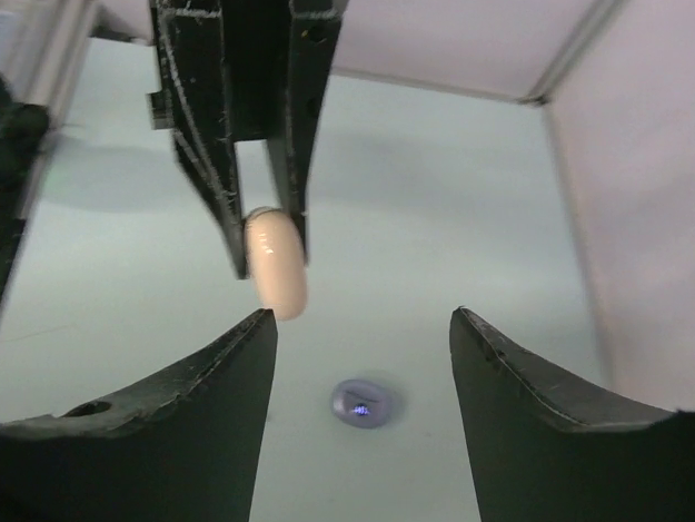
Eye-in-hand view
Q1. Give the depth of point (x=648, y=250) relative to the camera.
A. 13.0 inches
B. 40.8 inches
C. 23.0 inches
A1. C

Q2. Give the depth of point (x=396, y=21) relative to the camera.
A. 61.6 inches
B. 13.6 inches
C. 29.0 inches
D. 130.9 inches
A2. C

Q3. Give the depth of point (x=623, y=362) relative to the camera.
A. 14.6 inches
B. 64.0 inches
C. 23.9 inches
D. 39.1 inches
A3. C

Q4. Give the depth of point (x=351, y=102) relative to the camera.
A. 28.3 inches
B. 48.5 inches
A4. A

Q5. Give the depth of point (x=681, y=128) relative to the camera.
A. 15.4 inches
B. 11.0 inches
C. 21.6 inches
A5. C

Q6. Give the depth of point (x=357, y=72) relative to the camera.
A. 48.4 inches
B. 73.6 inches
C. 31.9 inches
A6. C

